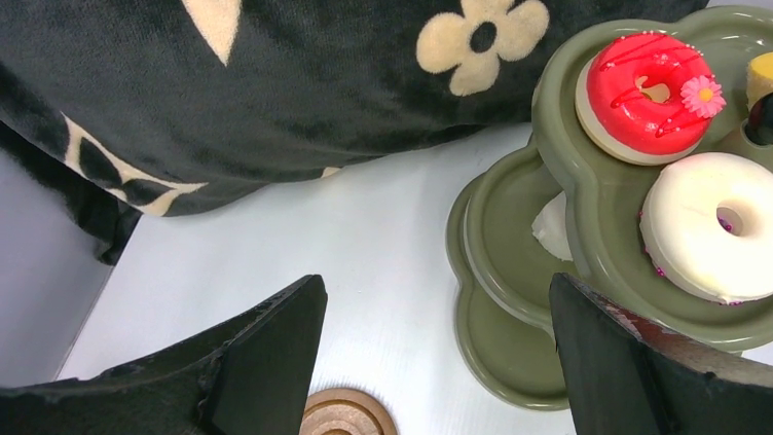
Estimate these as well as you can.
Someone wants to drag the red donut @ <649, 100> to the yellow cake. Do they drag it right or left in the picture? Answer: right
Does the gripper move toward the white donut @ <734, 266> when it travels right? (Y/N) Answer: Y
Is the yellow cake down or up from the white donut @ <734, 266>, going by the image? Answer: up
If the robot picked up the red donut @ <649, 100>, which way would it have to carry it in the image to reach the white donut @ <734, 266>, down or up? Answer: down
